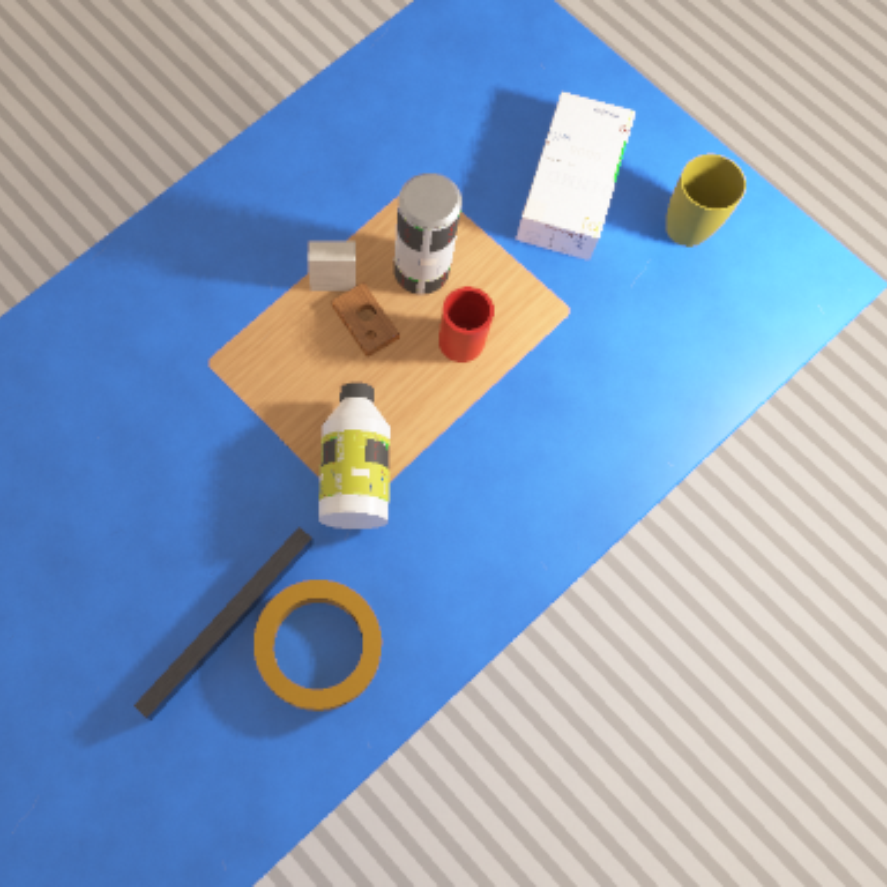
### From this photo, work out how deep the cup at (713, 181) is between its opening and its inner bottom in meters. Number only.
0.075

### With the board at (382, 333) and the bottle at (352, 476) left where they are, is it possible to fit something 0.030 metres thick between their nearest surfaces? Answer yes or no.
yes

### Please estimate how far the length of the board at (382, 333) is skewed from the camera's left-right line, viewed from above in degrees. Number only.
57

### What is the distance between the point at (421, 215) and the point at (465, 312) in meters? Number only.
0.125

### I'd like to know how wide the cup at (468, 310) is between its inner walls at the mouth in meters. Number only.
0.038

